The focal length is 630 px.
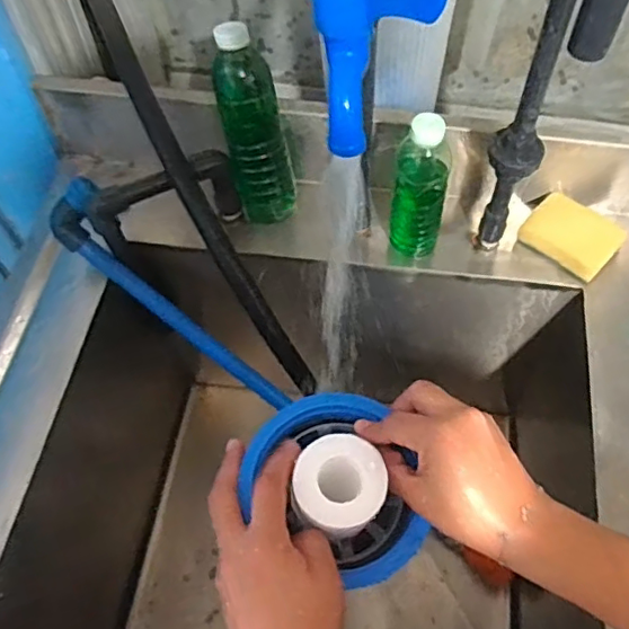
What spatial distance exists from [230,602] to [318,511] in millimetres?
72

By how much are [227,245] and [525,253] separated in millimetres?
338

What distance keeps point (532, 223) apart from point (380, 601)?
21.42 inches

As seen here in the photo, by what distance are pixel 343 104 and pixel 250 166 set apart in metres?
0.376

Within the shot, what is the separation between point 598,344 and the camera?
25.01 inches

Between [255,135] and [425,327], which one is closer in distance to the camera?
[255,135]

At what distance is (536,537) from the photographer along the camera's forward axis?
351 millimetres

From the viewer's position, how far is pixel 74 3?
2.680 ft

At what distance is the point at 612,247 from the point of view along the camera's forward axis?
0.692 m

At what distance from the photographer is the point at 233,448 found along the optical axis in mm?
429

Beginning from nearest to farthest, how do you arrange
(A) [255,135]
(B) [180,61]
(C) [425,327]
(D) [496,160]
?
(D) [496,160] < (A) [255,135] < (C) [425,327] < (B) [180,61]

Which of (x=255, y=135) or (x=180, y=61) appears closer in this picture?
(x=255, y=135)

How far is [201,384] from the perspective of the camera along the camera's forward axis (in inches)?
40.81

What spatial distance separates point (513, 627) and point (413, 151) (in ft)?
2.050

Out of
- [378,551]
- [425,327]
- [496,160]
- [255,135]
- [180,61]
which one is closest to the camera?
[378,551]

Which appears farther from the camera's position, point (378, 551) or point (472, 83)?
point (472, 83)

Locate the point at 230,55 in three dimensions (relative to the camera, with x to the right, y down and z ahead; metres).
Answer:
(-0.075, -0.244, 0.627)

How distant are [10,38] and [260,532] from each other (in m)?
0.640

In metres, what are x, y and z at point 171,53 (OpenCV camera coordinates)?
(-0.174, -0.328, 0.847)

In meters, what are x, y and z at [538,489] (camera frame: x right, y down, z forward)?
(0.144, 0.113, 0.380)

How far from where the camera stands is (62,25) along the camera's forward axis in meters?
0.806

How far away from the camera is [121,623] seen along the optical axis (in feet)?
2.668

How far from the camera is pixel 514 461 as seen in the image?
14.90 inches
